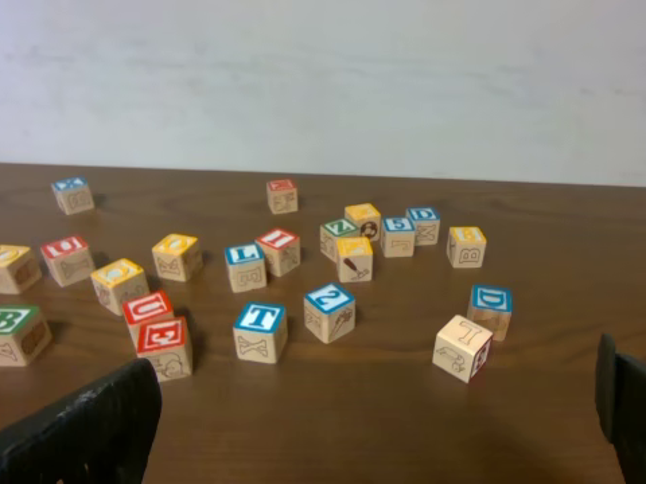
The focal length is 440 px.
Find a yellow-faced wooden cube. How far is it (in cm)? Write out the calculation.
Location: (119, 280)
Opposite edges: (99, 297), (144, 274)
Size in pixels = sqrt((144 - 99)^2 + (297 - 274)^2) = 51 px
True size ≈ 4.0 cm
Distance = focal length * true size / size in pixels = 440 * 4.0 / 51 = 34.5 cm
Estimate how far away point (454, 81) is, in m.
0.565
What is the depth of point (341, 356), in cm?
32.9
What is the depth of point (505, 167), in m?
0.625
